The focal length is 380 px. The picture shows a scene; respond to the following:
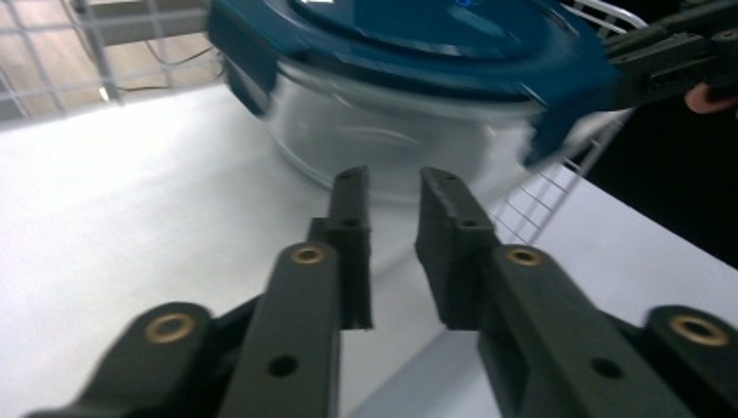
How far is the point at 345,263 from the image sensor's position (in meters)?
0.078

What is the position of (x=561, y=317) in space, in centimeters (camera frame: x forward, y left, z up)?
(5.7, -2.9, -1.6)

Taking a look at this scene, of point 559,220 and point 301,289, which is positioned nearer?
point 301,289

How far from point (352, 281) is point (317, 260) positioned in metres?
0.011

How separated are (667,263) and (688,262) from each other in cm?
3.1

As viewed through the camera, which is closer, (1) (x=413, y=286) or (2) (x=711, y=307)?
(1) (x=413, y=286)

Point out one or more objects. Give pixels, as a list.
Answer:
- blue clip lid [409, 53]

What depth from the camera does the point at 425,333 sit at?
0.329m

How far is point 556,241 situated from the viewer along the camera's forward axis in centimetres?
45.2

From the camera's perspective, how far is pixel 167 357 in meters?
0.052

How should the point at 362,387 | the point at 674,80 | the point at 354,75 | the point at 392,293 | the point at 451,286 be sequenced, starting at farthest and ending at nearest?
the point at 392,293, the point at 362,387, the point at 674,80, the point at 354,75, the point at 451,286

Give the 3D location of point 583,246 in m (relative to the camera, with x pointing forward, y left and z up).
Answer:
(0.453, -0.259, -0.045)

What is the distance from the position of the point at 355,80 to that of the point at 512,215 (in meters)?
0.414

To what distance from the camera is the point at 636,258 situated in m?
0.452

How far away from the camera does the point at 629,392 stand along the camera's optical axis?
4.5cm

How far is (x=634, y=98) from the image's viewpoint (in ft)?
0.533

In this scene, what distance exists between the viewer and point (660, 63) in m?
0.153

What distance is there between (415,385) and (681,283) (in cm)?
35.2
